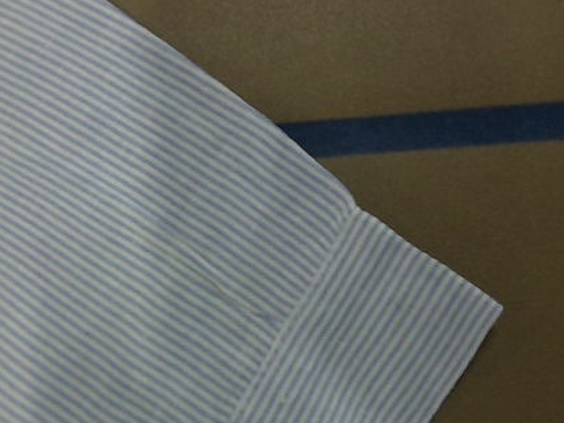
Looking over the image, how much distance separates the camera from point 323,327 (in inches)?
6.15

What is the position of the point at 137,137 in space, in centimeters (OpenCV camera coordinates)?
(-3.9, -2.0, 17.0)

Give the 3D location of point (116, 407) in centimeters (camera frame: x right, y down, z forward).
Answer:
(-4.2, 5.0, 15.6)

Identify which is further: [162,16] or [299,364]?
[162,16]

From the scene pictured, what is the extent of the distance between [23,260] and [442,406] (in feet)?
0.383

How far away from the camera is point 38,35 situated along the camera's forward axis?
0.176 meters

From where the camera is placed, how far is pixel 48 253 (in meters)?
0.167

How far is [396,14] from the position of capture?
17.0 cm

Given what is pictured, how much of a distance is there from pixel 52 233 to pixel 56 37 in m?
0.055

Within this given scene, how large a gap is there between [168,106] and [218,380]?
0.074 metres

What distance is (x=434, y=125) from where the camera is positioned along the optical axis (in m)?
0.166

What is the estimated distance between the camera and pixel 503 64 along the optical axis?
0.167 m

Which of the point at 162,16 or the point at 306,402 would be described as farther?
the point at 162,16

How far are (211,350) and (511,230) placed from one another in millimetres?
83

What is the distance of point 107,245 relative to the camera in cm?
16.5

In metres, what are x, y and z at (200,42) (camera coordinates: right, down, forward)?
(-0.022, -0.046, 0.173)

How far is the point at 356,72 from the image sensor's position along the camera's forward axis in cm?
16.9

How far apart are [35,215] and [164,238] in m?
0.037

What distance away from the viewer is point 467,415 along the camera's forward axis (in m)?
0.158

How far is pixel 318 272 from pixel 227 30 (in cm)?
7.1
